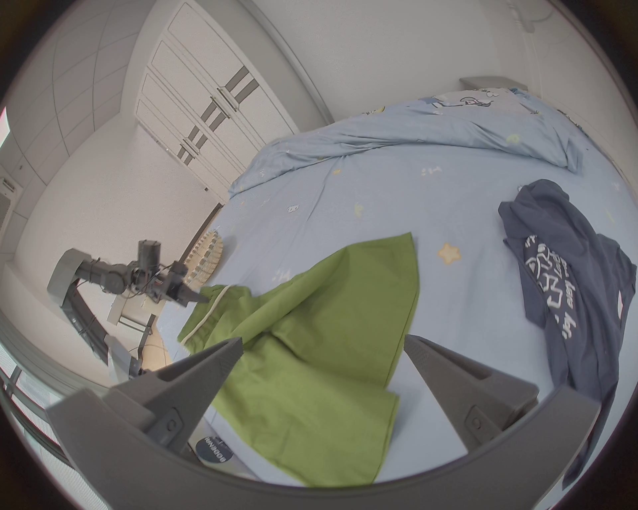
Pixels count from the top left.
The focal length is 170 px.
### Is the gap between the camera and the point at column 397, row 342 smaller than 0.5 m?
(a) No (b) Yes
b

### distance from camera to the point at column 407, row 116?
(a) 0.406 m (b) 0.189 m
a

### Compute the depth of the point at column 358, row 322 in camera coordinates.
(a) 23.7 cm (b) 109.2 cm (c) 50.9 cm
a

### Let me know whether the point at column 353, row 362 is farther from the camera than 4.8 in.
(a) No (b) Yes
b

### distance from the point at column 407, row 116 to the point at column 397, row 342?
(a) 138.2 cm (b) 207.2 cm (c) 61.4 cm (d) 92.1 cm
c

